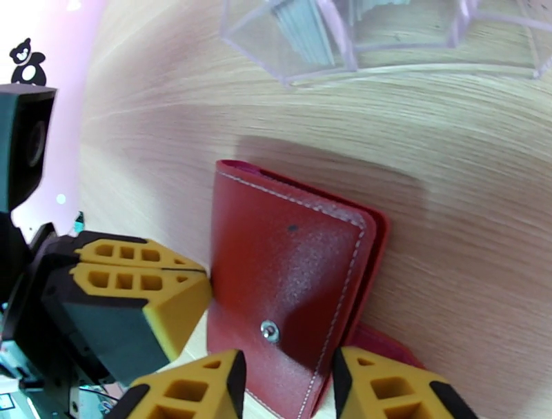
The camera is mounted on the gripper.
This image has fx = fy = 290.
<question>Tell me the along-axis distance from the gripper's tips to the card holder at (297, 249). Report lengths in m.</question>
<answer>0.018</answer>
